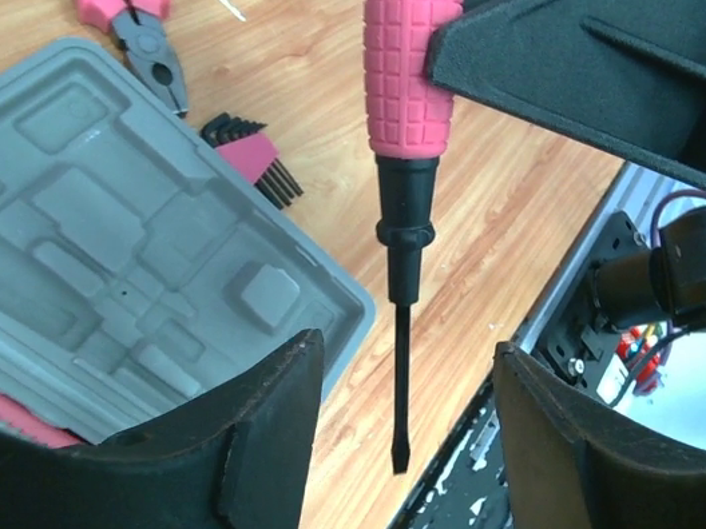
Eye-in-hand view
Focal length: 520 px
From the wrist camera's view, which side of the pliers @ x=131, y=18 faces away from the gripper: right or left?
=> Left.
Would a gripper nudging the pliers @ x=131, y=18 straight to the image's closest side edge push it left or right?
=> Left.
